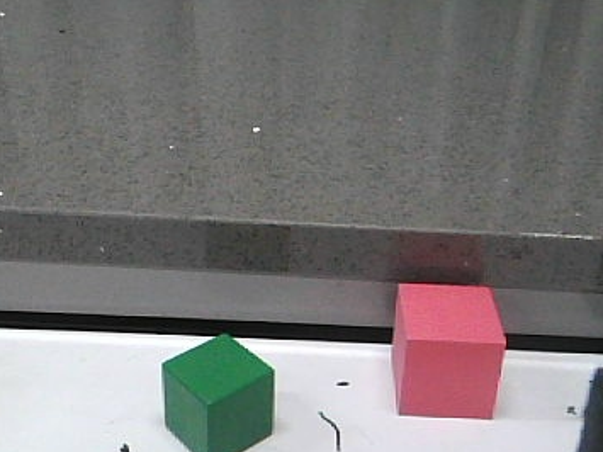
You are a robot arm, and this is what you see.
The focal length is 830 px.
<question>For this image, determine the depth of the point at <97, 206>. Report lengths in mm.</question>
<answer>The point at <97, 206> sits about 556mm away.</answer>
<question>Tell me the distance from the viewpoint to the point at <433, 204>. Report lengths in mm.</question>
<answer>Roughly 576mm.</answer>
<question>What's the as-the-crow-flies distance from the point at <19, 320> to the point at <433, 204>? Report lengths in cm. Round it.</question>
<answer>Approximately 31cm.</answer>
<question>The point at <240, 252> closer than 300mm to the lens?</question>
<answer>No.</answer>
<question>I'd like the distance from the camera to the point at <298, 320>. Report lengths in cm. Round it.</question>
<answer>The depth is 59cm.</answer>
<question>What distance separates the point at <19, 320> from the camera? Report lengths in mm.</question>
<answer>I'd say 601mm.</answer>
